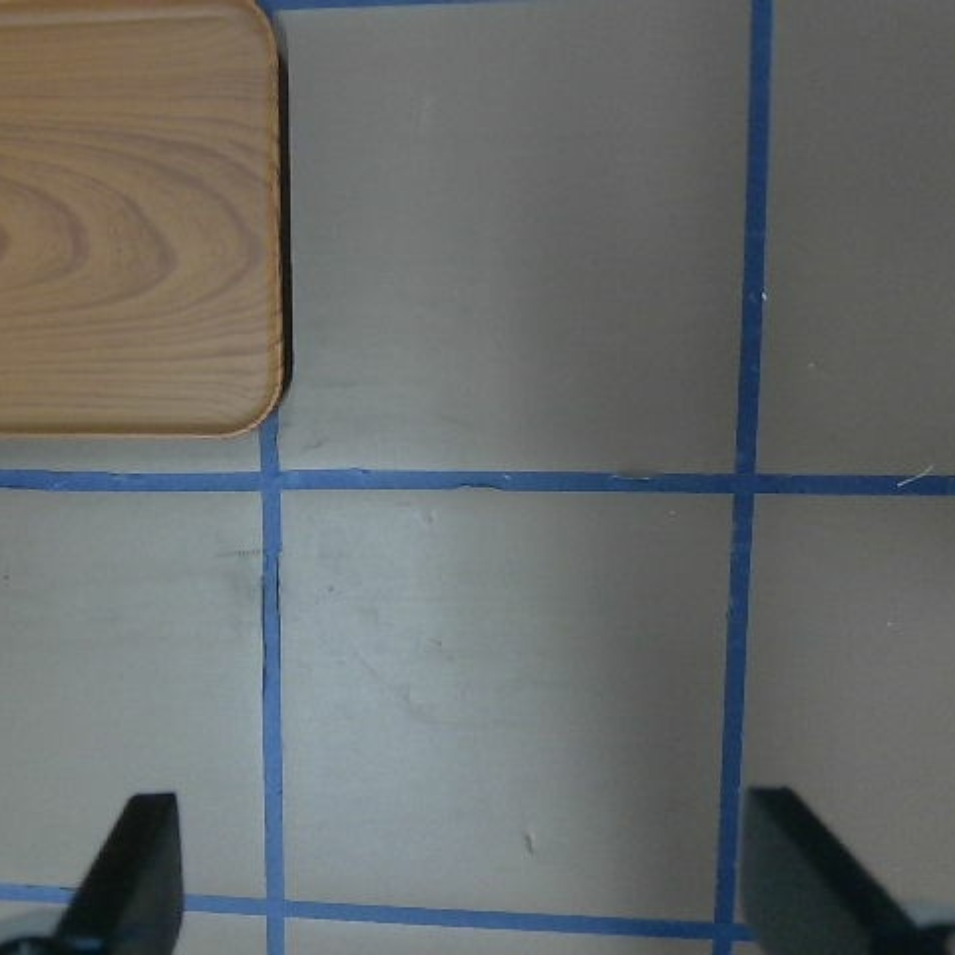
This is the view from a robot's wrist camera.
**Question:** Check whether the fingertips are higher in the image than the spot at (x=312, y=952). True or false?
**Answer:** True

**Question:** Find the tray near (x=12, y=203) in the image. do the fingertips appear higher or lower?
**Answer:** Lower

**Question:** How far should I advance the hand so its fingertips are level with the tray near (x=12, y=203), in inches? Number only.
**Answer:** 13.3

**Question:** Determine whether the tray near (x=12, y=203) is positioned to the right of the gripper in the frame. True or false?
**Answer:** False

